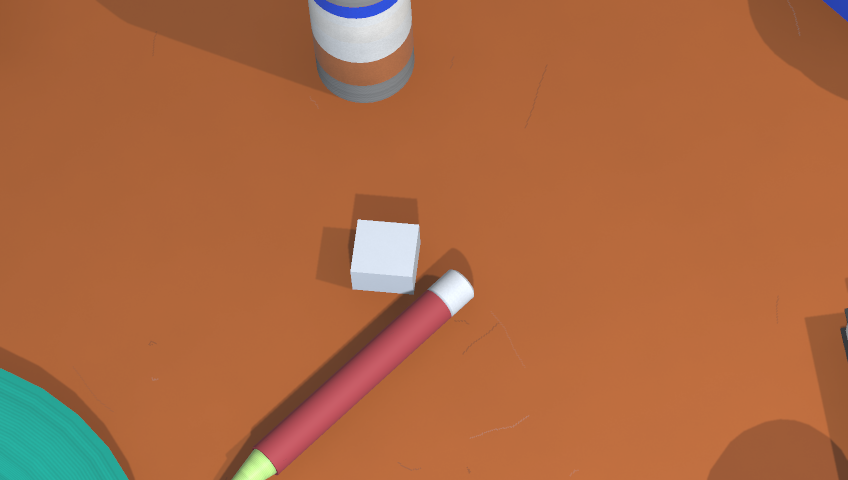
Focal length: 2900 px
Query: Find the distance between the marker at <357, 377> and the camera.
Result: about 4.0 feet
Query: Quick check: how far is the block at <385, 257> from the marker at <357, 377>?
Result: about 0.2 feet
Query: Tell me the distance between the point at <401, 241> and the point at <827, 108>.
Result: about 0.7 feet
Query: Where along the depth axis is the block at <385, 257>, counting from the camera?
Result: about 4.1 feet
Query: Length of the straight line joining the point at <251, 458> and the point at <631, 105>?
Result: about 0.8 feet
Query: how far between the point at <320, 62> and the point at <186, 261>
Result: about 0.4 feet
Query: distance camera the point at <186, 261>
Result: about 4.2 feet
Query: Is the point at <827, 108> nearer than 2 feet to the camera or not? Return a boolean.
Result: false
